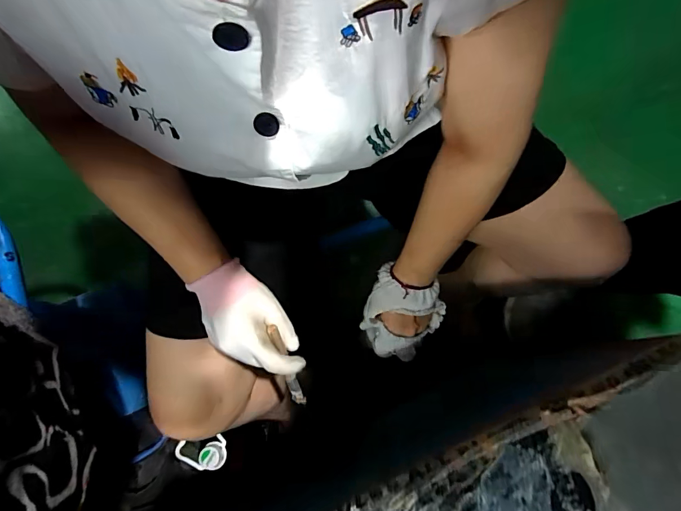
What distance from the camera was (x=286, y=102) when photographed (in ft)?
0.832

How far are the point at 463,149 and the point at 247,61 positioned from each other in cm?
21.0

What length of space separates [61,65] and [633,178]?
141.2 centimetres

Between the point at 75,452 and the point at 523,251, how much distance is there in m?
0.561

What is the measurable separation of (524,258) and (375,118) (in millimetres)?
374

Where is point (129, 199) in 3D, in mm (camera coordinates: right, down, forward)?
(-192, -50, 355)

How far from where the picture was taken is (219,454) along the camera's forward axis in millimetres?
569

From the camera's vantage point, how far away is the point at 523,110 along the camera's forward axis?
0.294 meters

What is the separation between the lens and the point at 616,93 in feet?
3.755

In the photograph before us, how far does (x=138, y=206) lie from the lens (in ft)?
1.176

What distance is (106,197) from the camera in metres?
0.354

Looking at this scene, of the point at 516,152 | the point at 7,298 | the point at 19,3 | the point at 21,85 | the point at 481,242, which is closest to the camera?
the point at 19,3

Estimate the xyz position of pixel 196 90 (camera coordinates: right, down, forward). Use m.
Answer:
(-0.085, -0.098, 0.231)

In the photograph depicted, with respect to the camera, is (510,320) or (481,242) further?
(510,320)

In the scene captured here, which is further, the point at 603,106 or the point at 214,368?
the point at 603,106

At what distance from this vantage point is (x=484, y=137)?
1.008 ft

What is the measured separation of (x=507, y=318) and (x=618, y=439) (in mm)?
663

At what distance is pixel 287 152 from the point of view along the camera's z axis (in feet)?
0.900

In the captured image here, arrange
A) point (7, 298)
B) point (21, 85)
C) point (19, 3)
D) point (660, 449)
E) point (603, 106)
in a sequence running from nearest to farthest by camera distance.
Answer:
point (19, 3) < point (21, 85) < point (660, 449) < point (7, 298) < point (603, 106)

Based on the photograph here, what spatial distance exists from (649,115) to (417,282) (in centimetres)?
109.4

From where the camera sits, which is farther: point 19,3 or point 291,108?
point 291,108

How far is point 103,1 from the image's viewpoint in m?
0.188

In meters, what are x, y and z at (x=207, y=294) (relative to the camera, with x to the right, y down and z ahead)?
(-0.133, 0.039, 0.391)
